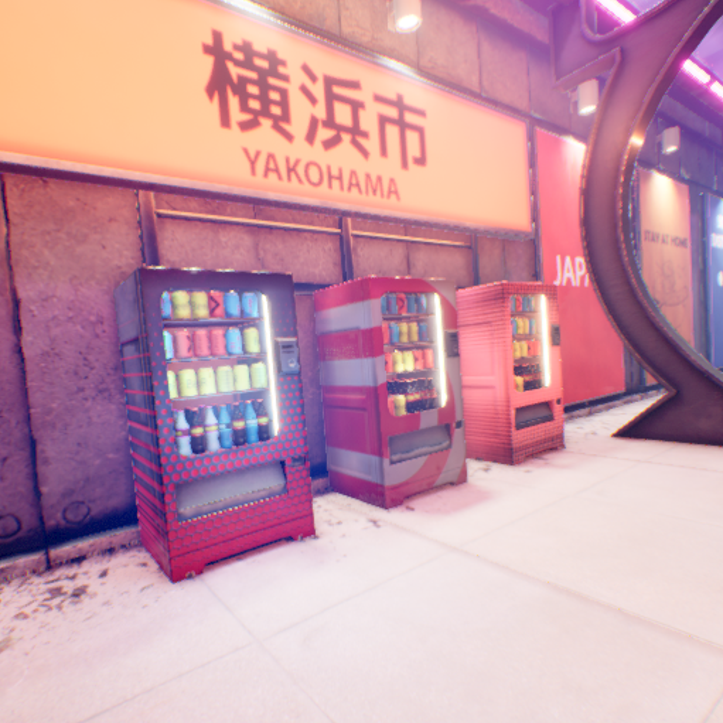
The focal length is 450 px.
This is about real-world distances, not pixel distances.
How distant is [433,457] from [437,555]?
1.39 m

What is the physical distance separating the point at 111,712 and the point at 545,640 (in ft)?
6.31

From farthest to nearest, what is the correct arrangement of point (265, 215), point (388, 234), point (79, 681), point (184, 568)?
1. point (388, 234)
2. point (265, 215)
3. point (184, 568)
4. point (79, 681)

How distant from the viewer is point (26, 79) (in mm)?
3088

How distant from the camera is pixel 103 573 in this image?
300 cm

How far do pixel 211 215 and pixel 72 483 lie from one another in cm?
258

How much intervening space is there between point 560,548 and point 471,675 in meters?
1.43

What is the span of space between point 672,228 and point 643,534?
31.9 ft

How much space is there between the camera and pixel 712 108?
9.88 m

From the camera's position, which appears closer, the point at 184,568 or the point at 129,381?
the point at 184,568

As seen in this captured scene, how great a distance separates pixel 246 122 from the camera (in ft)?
13.5

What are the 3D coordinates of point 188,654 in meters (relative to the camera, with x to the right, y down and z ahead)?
(-0.85, 1.43, 2.09)

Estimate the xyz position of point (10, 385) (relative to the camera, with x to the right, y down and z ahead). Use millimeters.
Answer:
(-2578, 178, 3162)

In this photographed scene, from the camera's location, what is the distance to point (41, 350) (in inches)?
129

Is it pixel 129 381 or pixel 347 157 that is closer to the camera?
pixel 129 381

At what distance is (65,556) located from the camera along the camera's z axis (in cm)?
319

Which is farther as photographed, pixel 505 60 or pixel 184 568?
pixel 505 60

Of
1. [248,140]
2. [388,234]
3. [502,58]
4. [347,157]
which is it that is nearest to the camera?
[248,140]

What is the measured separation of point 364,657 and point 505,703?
623 millimetres

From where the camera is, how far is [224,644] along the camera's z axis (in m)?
2.16

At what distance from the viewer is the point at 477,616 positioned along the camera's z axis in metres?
2.31

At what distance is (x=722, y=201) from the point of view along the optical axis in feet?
41.5

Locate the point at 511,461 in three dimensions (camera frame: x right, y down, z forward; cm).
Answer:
(166, 114, 514)
